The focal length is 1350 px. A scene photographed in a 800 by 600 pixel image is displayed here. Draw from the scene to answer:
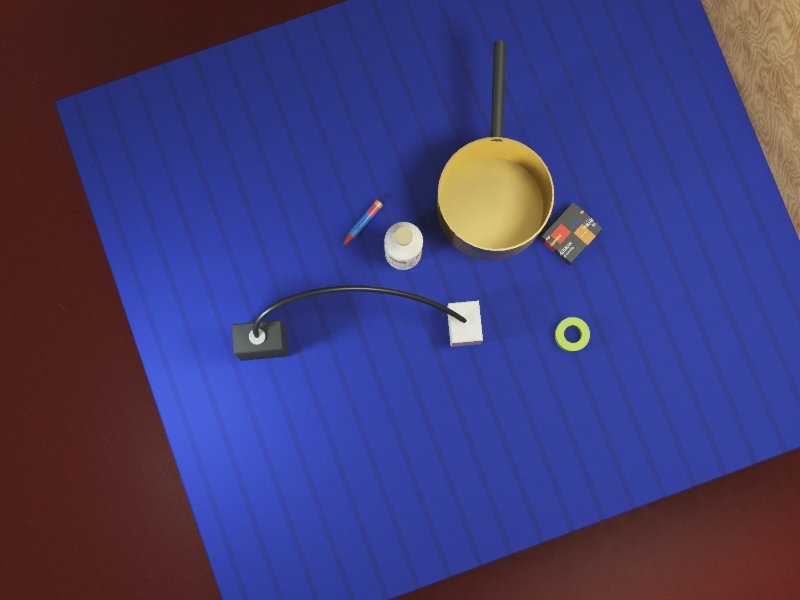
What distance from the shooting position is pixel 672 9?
2.50 meters

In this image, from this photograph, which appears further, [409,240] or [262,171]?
[262,171]

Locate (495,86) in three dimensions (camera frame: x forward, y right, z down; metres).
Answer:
(2.340, 0.165, -0.369)

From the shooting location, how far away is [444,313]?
2.41 m

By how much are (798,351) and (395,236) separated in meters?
0.75

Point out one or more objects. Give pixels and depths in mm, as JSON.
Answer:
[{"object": "box", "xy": [571, 233], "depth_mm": 2405}]

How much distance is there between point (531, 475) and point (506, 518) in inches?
3.41

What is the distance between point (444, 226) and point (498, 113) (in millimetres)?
217

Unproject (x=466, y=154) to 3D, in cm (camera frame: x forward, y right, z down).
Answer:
(239.2, 11.7, -25.7)

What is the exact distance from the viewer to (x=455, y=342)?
234.4cm

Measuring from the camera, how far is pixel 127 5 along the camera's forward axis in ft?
10.91

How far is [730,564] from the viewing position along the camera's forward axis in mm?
3135

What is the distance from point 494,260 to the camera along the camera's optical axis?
2.42m

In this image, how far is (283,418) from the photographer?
2.38m

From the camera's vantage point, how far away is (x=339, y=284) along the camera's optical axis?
7.934 feet

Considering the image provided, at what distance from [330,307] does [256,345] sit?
188 mm

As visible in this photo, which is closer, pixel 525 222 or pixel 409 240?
pixel 409 240
